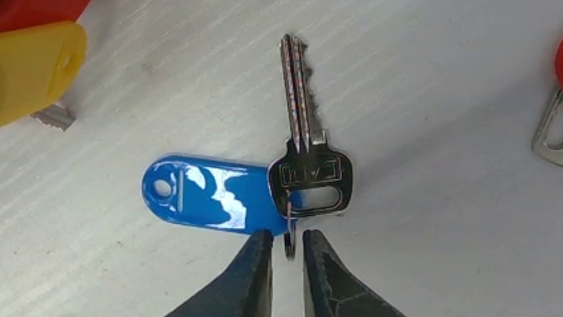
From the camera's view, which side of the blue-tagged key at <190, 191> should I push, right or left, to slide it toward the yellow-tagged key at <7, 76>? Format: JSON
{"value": "right"}
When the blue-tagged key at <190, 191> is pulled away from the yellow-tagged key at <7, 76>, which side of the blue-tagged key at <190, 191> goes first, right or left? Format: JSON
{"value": "right"}
